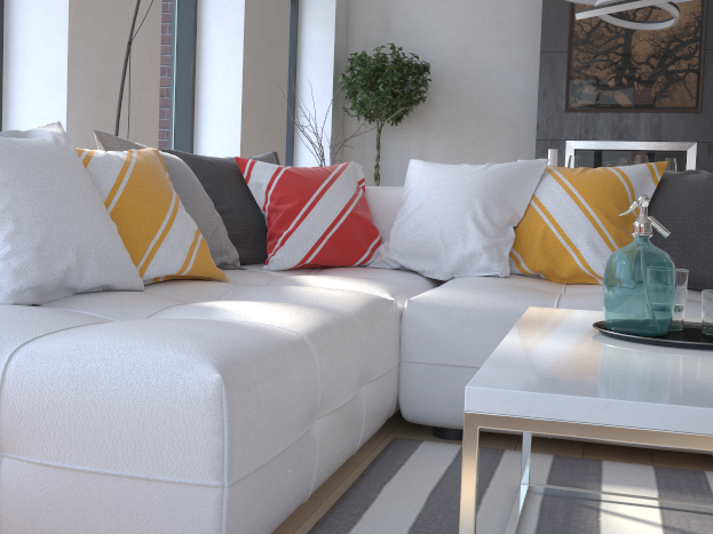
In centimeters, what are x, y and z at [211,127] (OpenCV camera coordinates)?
(-98, -95, 681)

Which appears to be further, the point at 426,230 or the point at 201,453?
the point at 426,230

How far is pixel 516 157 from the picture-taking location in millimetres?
9061

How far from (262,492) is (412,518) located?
0.55m

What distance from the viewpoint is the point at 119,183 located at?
8.78ft

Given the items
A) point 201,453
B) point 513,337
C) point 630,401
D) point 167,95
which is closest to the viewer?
point 630,401

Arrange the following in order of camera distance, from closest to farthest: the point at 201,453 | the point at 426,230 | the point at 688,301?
the point at 201,453, the point at 688,301, the point at 426,230

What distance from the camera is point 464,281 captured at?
3.23 m

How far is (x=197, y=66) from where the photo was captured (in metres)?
6.81

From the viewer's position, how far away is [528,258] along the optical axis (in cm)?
339

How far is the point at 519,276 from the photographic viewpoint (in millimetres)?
3395

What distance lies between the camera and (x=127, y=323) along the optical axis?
1.90 meters

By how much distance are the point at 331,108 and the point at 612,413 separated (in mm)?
7836

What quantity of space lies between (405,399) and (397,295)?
0.99 ft

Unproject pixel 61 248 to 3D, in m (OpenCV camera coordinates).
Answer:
(-0.67, -0.04, 2.26)

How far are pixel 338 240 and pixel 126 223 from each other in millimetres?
1056

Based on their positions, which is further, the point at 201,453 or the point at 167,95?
the point at 167,95

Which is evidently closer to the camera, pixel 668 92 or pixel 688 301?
pixel 688 301

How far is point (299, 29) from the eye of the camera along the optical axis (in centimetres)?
899

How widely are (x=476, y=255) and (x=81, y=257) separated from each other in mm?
1474

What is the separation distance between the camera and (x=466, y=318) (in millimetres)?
2827

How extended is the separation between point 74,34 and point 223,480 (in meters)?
3.49

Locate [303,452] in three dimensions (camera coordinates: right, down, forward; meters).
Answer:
(-0.10, 0.36, 1.96)
